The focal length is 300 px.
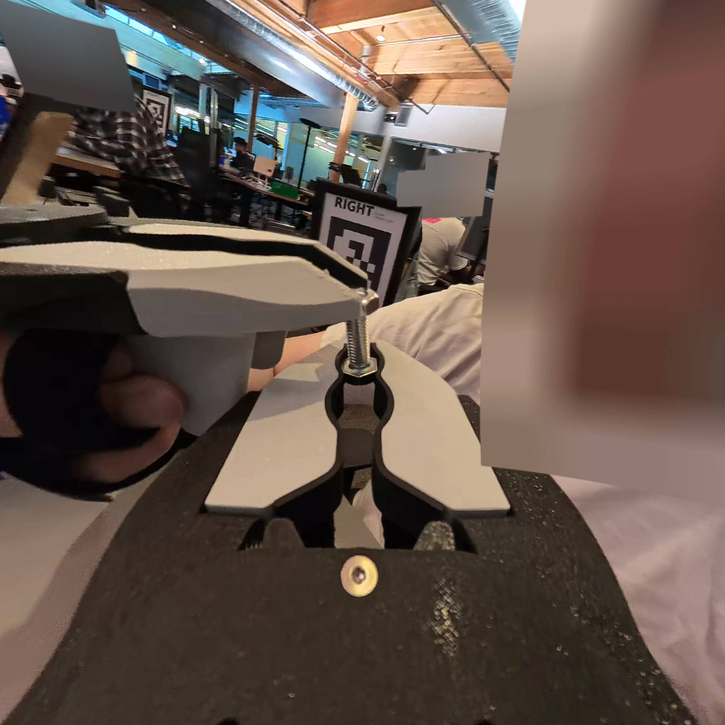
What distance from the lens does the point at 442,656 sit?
0.041 m

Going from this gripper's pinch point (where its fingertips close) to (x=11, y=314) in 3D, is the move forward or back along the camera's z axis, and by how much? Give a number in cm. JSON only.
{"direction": "back", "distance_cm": 7.9}

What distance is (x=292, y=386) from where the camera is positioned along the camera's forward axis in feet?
0.320

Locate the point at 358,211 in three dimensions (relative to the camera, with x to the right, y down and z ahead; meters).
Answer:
(-0.010, -0.333, 0.672)

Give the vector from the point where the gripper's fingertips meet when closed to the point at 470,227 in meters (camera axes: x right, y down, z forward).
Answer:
(0.549, -0.676, 1.396)

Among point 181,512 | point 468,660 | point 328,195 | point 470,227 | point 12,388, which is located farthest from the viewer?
point 470,227

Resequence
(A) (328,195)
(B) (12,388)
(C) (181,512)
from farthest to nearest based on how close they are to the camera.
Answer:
(A) (328,195), (B) (12,388), (C) (181,512)

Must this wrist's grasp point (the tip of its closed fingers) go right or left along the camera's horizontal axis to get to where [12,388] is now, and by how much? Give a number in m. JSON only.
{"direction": "left", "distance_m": 0.094}

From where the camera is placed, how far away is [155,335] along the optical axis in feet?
0.235

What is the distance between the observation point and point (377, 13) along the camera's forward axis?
3750 millimetres

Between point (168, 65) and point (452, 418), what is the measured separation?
7312 millimetres

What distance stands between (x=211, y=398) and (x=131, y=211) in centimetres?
157.6

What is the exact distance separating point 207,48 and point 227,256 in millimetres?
7197

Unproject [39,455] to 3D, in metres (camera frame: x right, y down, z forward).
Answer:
(-0.107, 0.031, 0.101)

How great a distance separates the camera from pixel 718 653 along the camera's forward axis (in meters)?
0.183

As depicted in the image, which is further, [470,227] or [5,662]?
[470,227]

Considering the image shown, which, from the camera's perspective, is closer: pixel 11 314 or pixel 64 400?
pixel 11 314

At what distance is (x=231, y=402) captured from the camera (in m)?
0.094

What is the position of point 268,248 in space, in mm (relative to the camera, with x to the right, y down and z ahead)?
(-31, -38, 101)

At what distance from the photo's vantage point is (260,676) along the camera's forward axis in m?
0.039

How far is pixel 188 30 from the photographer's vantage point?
4192 millimetres

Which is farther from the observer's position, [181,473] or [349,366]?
[349,366]

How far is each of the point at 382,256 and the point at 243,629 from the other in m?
0.710

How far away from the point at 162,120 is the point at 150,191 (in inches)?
37.41

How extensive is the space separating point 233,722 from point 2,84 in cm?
273.2

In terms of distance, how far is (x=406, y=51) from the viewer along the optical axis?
485.6cm

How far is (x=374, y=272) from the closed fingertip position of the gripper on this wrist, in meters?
0.605
